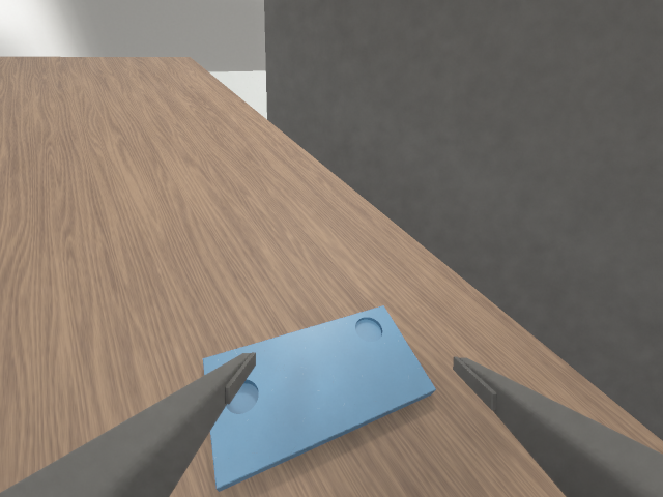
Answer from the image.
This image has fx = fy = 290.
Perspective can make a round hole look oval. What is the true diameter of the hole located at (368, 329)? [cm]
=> approximately 2.7 cm
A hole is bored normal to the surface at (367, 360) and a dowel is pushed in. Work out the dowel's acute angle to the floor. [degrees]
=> approximately 90°
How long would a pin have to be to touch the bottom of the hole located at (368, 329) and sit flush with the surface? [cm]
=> approximately 0.4 cm
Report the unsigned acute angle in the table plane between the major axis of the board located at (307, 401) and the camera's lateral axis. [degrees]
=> approximately 23°
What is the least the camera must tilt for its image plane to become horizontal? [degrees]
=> approximately 47°
